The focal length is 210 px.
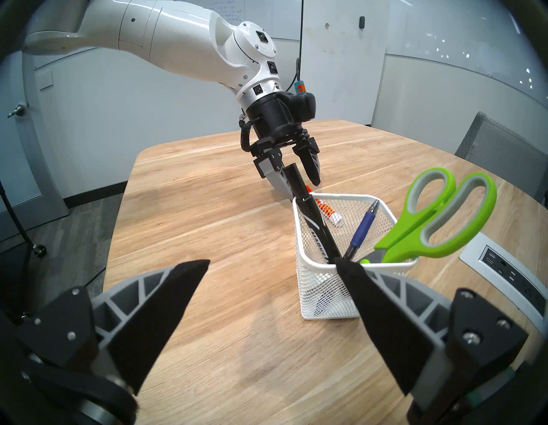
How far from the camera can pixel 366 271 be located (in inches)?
3.51

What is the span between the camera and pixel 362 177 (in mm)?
493

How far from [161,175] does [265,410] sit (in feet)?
1.621

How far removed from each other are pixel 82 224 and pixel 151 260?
175.9 cm

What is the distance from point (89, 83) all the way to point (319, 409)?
2084 mm

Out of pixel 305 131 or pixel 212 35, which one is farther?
pixel 305 131

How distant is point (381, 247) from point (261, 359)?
0.499 feet

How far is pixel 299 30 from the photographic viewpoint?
1.811 meters

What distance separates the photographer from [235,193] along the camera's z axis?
0.424 metres

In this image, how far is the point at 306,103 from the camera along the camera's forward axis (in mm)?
293

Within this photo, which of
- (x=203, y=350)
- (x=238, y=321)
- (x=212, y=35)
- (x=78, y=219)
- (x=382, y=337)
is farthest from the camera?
(x=78, y=219)

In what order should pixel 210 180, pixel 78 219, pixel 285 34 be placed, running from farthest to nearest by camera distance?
pixel 285 34
pixel 78 219
pixel 210 180

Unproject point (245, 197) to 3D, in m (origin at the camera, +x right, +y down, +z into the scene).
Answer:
(-0.050, -0.018, 0.414)

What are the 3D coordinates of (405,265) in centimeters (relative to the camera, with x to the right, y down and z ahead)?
(10.0, 4.4, 14.4)

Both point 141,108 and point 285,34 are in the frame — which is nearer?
point 141,108

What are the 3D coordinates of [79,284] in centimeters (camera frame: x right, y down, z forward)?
(-111.5, 45.6, 100.7)

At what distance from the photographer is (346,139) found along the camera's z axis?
0.730 meters

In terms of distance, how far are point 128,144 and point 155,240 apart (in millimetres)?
1783

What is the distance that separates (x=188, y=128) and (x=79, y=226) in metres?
1.228

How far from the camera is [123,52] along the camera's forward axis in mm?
1259

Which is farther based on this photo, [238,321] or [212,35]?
[212,35]

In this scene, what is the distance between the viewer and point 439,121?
6.351 feet

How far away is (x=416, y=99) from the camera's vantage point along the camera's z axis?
6.828 feet
